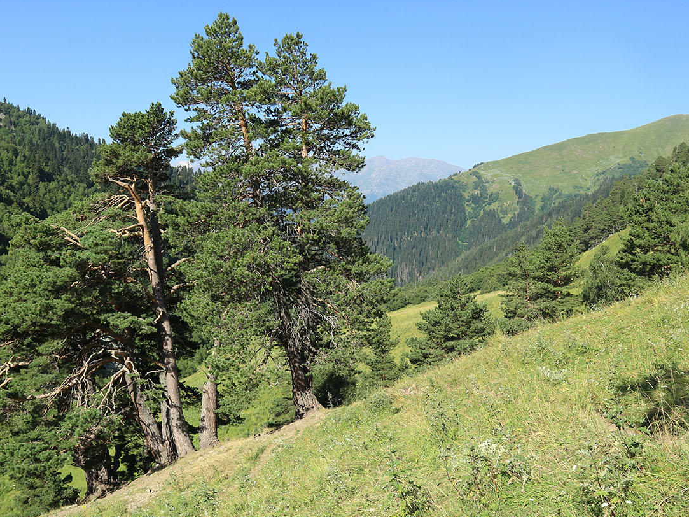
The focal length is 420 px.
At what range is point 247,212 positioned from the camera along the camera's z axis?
55.9 feet

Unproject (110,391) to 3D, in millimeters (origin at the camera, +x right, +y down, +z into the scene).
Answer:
(-10345, 5910, 18706)

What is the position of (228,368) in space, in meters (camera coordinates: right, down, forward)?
(-4.45, 4.24, 16.13)

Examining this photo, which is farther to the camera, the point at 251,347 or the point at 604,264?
the point at 604,264

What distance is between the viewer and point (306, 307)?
18068mm

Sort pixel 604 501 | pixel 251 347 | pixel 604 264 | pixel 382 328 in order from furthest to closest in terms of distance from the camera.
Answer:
pixel 604 264 → pixel 382 328 → pixel 251 347 → pixel 604 501

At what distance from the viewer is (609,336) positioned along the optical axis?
978cm

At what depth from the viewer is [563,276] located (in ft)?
130

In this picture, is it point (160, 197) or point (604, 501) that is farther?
point (160, 197)

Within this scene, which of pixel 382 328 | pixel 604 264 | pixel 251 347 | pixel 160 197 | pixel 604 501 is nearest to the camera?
pixel 604 501

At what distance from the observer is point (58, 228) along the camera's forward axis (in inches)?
734

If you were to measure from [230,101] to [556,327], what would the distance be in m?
15.7

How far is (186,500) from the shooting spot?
1050 cm

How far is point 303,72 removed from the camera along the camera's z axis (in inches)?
742

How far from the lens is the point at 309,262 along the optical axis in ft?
61.7

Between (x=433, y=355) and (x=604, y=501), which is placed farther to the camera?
(x=433, y=355)

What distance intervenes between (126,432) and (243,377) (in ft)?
37.8

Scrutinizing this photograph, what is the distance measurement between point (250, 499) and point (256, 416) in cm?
3380

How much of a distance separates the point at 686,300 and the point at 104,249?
20.2 metres

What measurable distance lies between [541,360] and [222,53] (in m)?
17.2

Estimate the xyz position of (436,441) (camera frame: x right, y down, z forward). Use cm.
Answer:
(156, 312, 704)

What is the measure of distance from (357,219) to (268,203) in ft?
12.6

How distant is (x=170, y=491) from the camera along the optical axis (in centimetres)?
1316
